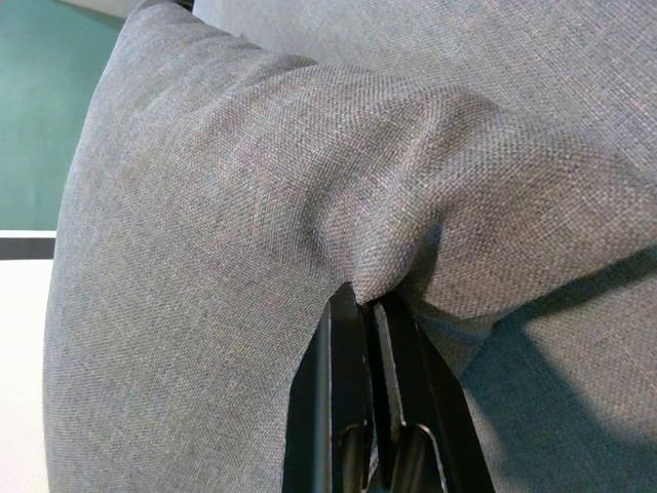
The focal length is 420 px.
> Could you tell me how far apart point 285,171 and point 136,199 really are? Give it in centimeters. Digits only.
7.6
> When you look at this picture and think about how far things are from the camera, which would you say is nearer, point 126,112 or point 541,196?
point 541,196
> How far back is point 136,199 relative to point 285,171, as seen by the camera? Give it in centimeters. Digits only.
4.5
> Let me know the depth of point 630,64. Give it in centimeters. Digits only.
10.9
